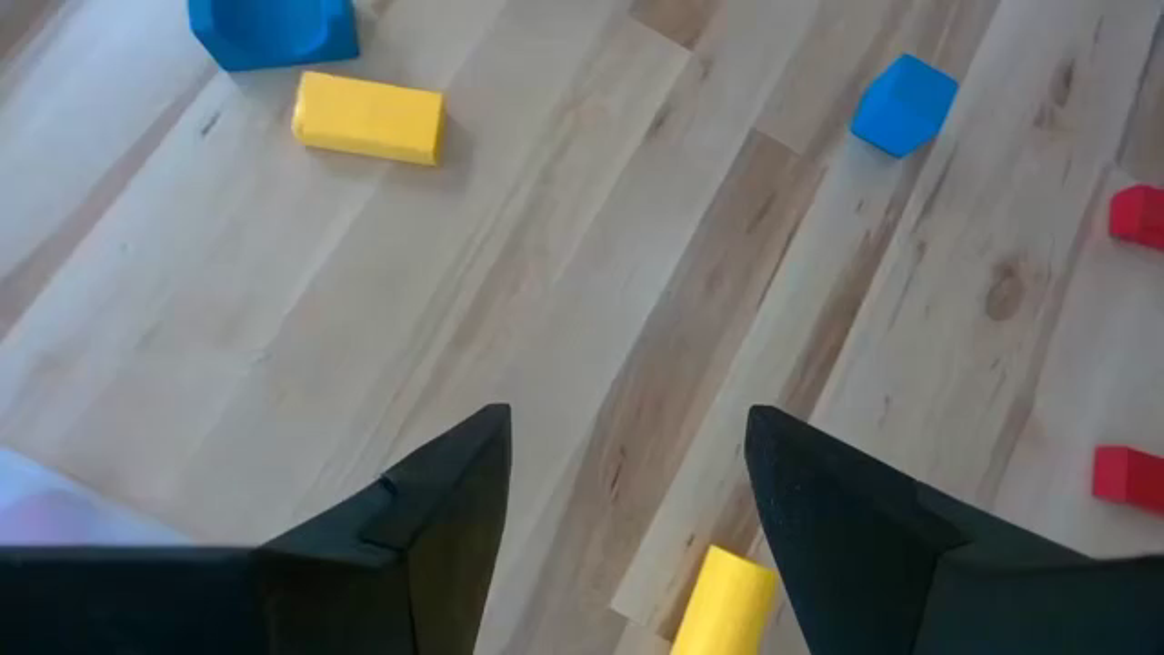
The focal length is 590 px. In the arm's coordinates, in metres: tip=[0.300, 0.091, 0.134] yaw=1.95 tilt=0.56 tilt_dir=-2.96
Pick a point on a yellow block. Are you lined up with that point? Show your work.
Yellow block: at (722, 603)
Where the gripper would land: (569, 444)
Offset right in the picture ≈ 0.058 m
Offset up in the picture ≈ -0.062 m
Picture right, in the arm's axes = (cos(yaw), sin(yaw)) = (cos(1.95), sin(1.95)) = (-0.370, 0.929)
Picture up, in the arm's axes = (-sin(yaw), cos(yaw)) = (-0.929, -0.370)
Move = offset right × picture right + offset up × picture up = 0.058 × (-0.370, 0.929) + (-0.062) × (-0.929, -0.370) = (0.036, 0.077) m
Target = tip + move = (0.300, 0.091) + (0.036, 0.077) = (0.336, 0.168) m
Distance to move = √(0.036² + 0.077²) = 0.085 m
Lined up (within 0.02 m)? 0.085 ≥ 0.02, so no
